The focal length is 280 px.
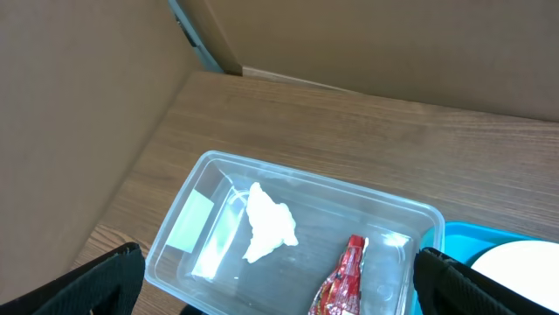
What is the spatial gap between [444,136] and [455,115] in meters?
0.046

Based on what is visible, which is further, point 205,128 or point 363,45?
point 205,128

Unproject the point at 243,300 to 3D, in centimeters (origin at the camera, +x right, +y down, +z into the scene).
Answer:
(-5.2, 19.9, 39.7)

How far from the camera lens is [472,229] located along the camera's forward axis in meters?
0.356

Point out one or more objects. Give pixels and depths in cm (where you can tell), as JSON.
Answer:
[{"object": "clear tub", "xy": [205, 162]}, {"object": "red wrapper", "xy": [343, 280], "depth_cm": 35.2}, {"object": "white tissue wad", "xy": [265, 229], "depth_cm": 38.9}]

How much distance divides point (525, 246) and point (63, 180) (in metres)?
0.668

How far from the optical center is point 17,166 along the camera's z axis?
0.407 metres

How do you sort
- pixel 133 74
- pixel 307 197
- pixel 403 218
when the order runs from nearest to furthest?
1. pixel 403 218
2. pixel 307 197
3. pixel 133 74

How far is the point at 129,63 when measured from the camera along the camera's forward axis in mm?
528

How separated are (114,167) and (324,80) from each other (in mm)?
444

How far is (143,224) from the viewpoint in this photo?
502 mm

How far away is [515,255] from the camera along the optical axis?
33.5cm

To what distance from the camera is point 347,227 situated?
41.2 centimetres

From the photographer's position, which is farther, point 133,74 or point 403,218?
point 133,74

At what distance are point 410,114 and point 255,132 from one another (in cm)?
27.6

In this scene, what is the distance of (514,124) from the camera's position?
42.8 cm

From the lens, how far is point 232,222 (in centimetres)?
45.6

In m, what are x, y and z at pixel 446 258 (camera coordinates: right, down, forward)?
(0.048, 0.029, 0.082)
